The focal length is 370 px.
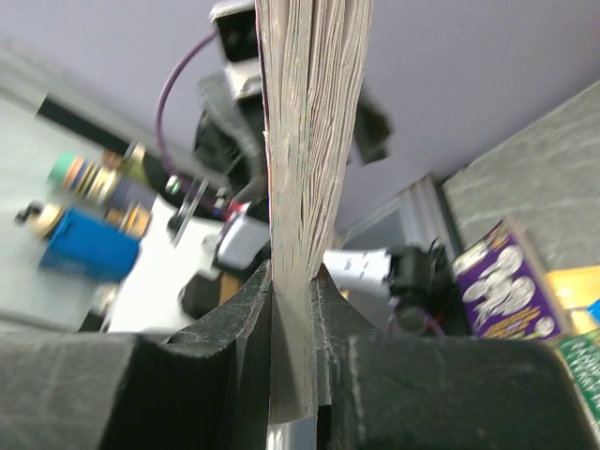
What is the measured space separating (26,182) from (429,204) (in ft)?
8.927

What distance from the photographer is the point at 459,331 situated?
602 mm

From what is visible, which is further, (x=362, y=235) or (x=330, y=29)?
(x=362, y=235)

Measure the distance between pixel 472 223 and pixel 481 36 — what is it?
0.322 m

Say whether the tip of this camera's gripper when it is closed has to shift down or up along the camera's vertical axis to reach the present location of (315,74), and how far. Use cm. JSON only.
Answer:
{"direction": "up", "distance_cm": 6.5}

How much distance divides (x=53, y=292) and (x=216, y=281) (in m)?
0.986

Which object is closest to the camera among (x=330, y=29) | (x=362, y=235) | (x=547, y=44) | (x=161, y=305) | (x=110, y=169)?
(x=330, y=29)

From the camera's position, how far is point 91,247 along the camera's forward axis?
7.340 feet

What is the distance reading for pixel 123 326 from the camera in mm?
2170

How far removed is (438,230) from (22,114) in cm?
307.3

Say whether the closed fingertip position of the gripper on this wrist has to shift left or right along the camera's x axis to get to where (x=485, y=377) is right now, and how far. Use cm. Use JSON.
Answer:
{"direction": "right", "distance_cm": 2.1}

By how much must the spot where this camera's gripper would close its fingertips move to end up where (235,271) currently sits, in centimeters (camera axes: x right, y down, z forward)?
(-11.6, 6.3, 47.6)

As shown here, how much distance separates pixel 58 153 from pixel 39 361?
10.604 ft

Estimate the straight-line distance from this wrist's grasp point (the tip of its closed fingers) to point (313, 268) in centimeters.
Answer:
2.4

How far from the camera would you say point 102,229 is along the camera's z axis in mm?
2310

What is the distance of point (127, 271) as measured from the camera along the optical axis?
7.637ft

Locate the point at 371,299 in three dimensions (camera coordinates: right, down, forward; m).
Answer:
(0.140, 0.166, 0.799)

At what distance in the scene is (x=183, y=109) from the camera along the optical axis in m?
0.693

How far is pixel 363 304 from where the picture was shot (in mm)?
813

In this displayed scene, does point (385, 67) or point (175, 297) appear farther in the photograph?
point (175, 297)

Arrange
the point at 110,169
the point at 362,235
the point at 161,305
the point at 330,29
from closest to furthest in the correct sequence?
the point at 330,29
the point at 362,235
the point at 161,305
the point at 110,169

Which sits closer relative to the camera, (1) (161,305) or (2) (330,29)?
(2) (330,29)

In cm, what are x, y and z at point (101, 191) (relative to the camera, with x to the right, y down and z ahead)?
(-145.9, -22.3, 259.8)

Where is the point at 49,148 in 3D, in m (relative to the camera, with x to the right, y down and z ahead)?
(-1.866, -0.539, 2.637)

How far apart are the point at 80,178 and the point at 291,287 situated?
2.890 m

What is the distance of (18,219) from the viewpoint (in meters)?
2.148

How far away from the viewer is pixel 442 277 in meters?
0.661
